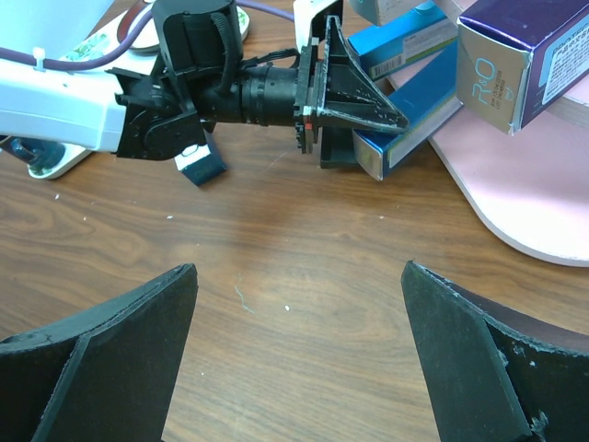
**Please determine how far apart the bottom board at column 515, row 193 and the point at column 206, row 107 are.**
Approx. 30.1 centimeters

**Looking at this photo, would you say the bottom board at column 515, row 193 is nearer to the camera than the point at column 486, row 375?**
No

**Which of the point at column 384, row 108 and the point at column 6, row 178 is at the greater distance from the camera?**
The point at column 6, row 178

